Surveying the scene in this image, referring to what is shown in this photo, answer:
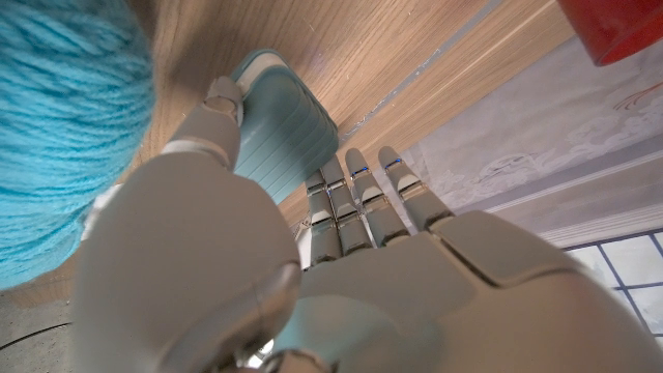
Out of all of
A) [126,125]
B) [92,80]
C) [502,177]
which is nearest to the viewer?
[92,80]

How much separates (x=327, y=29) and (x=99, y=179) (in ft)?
0.650

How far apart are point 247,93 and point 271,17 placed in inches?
4.24

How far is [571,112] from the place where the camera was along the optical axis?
398mm

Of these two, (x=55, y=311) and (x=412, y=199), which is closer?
(x=412, y=199)

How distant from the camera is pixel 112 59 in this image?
3.73 inches

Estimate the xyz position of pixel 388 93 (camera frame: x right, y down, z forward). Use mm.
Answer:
(92, -134, 341)

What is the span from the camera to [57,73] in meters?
0.082

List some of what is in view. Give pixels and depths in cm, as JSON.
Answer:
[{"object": "case", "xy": [282, 126], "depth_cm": 11.8}, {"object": "yarn", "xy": [62, 135], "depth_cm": 9.1}]

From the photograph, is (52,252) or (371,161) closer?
(52,252)

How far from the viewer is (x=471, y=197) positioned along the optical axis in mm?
502

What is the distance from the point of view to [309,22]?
0.645ft

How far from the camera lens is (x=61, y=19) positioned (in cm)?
8.0

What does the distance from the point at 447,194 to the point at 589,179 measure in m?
0.221

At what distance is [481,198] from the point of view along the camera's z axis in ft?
1.603

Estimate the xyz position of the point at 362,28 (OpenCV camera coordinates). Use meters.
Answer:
(0.034, -0.145, 0.222)

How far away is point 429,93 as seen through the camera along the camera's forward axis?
387mm

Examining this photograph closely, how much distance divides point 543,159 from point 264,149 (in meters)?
0.522
